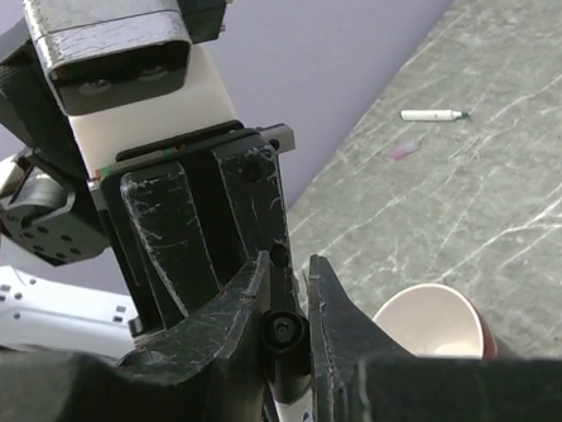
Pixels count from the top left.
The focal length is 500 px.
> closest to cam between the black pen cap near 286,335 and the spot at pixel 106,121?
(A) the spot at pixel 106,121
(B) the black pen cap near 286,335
B
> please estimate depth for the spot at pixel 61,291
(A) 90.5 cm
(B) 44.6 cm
B
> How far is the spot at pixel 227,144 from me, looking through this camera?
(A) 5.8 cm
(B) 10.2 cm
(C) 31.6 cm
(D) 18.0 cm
D
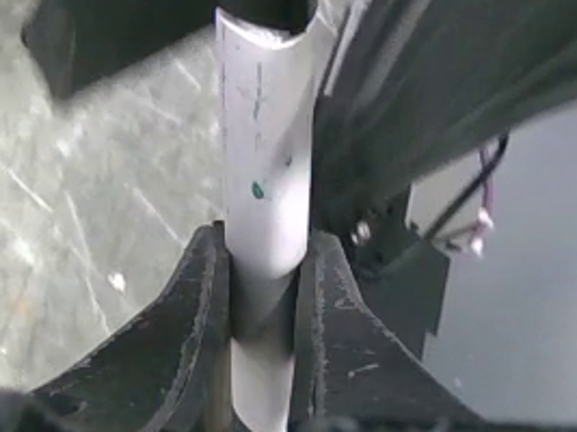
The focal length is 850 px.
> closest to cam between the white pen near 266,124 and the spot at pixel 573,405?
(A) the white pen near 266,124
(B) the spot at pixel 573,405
A
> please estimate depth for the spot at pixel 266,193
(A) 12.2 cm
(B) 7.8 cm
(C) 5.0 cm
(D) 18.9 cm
A
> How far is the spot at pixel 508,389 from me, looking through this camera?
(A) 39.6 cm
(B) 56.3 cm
B
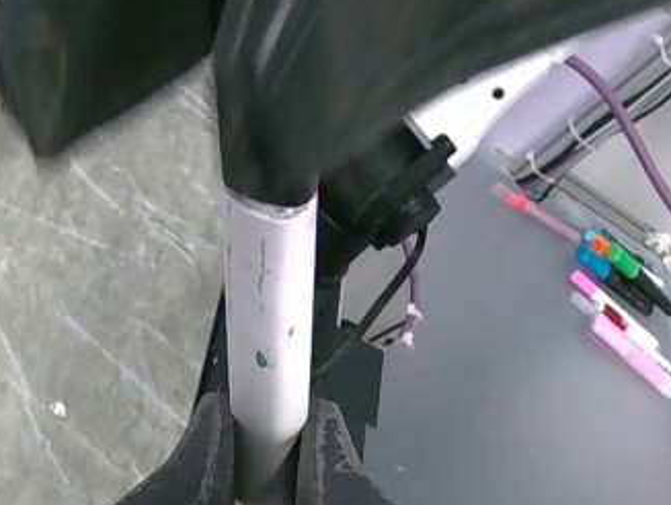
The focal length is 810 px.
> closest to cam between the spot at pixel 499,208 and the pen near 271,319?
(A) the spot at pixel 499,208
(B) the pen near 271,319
B
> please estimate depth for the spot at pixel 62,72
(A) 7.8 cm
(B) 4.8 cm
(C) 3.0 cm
A
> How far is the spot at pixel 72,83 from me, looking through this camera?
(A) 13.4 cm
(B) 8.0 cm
B
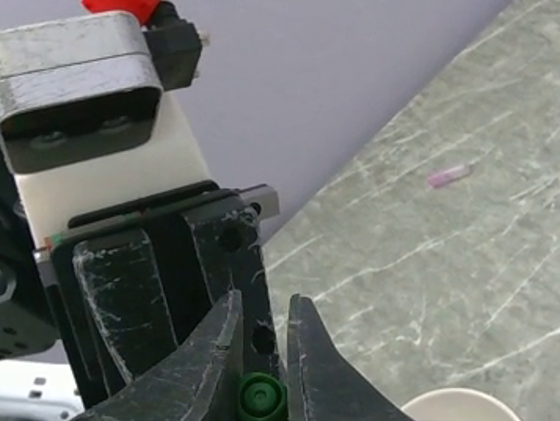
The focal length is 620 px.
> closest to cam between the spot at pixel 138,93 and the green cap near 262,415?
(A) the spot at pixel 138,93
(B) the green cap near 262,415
B
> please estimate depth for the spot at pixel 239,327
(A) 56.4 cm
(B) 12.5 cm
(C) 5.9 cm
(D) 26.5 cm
B
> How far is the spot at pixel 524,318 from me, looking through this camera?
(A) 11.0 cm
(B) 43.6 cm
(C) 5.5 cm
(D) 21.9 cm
B
